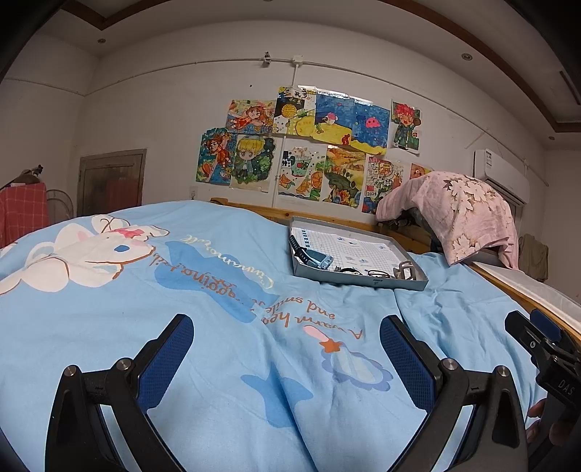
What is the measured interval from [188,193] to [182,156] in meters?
0.264

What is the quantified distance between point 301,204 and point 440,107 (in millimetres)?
1337

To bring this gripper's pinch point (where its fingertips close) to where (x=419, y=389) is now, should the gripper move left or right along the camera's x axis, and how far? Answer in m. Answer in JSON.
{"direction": "right", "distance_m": 0.051}

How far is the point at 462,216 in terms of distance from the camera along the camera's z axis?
1.892ft

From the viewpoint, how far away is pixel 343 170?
4.248 feet

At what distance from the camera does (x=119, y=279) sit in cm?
20.9

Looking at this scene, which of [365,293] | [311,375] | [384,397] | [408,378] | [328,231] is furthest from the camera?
[328,231]

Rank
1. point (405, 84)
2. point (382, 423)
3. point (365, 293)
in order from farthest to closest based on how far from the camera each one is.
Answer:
point (405, 84) > point (365, 293) > point (382, 423)

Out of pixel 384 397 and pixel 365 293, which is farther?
pixel 365 293

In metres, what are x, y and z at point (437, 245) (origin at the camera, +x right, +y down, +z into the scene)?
(0.576, -0.028, 0.721)

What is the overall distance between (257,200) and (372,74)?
1212 millimetres

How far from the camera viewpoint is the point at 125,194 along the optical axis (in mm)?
1373

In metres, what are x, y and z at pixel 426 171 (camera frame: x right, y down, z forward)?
(0.966, -0.569, 1.258)

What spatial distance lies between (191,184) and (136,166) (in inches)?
21.32

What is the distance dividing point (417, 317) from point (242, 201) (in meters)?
1.230

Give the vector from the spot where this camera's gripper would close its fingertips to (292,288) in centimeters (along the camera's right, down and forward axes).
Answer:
(1.0, 2.7, 26.5)

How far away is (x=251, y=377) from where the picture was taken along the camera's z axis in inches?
7.19

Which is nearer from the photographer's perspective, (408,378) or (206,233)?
(408,378)

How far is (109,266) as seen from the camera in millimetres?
217

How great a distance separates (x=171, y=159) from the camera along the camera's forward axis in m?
1.302

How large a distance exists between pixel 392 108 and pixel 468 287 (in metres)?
1.320

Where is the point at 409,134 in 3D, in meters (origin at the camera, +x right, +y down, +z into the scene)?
(0.829, -0.805, 1.196)

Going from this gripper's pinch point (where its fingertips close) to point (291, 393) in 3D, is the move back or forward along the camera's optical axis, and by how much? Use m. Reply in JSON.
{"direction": "forward", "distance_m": 0.037}

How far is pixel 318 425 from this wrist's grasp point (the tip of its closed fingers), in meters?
0.106

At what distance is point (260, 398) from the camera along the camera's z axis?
0.535 ft

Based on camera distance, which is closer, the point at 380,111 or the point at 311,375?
the point at 311,375

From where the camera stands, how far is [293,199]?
4.445 ft
